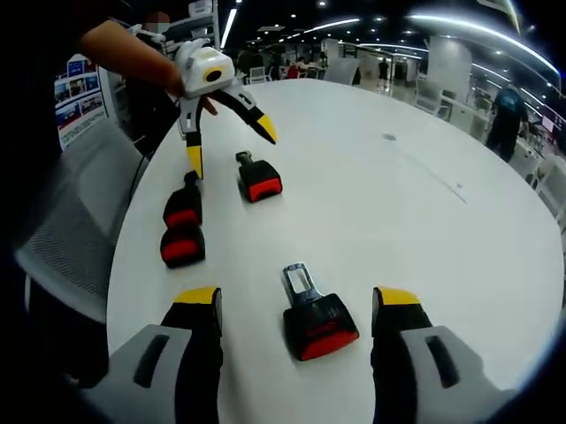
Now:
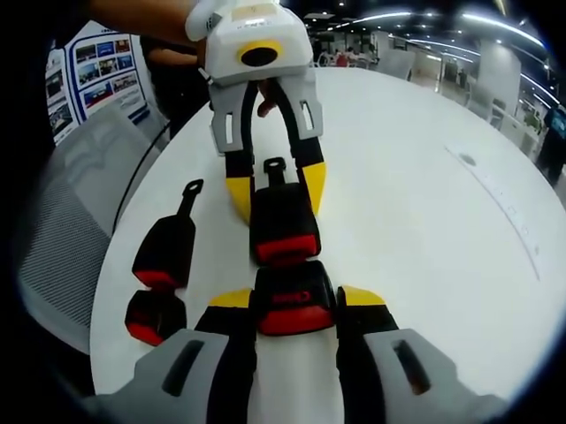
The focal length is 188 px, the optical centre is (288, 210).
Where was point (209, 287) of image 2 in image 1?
[218, 220]
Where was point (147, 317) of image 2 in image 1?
[183, 233]
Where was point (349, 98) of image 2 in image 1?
[297, 107]
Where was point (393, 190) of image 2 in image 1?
[325, 160]
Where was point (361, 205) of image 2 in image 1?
[304, 169]
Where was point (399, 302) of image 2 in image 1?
[333, 208]
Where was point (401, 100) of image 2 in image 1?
[341, 102]
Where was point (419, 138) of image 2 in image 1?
[350, 128]
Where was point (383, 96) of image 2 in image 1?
[325, 102]
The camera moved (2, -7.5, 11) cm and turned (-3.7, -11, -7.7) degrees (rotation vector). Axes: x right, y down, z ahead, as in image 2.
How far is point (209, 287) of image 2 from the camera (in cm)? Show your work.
Same point in image 1: (218, 220)
Lens distortion: too large to triangulate
Estimated depth ~ 13.5 cm
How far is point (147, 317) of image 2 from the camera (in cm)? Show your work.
Same point in image 1: (183, 233)
Lens distortion: too large to triangulate
Estimated depth ~ 8.6 cm
